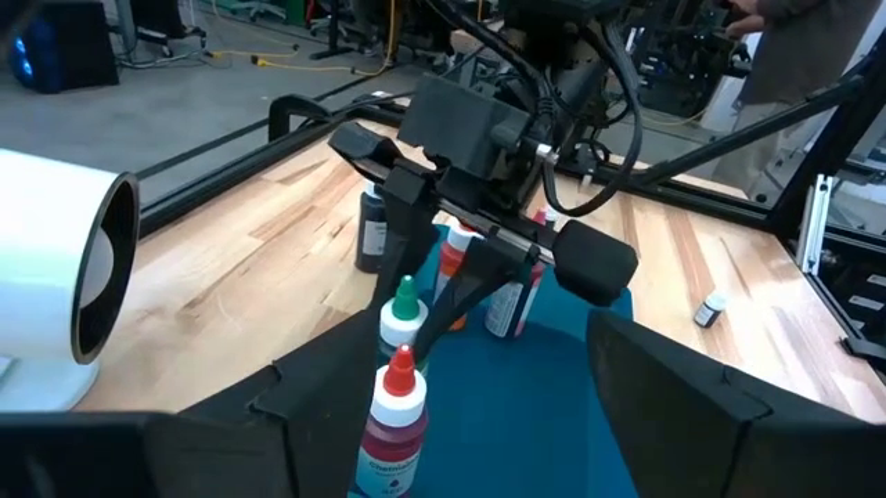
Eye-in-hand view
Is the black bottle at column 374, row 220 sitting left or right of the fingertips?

left

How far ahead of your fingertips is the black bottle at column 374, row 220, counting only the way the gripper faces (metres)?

0.297

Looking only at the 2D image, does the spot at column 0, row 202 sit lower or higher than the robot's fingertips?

higher

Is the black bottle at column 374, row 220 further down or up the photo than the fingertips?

up

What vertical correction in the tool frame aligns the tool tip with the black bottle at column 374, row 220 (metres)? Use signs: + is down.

0.056

